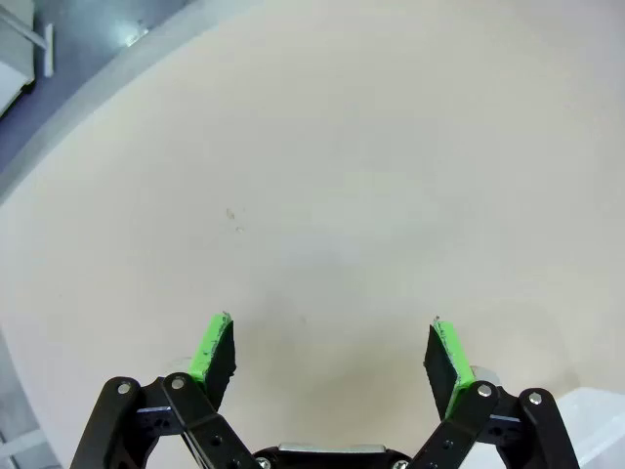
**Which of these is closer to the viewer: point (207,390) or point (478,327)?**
Point (207,390).

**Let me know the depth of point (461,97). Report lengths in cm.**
24 centimeters.

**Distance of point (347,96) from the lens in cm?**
25 centimeters.

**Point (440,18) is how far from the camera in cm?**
25 centimeters.

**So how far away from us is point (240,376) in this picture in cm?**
24 centimeters.

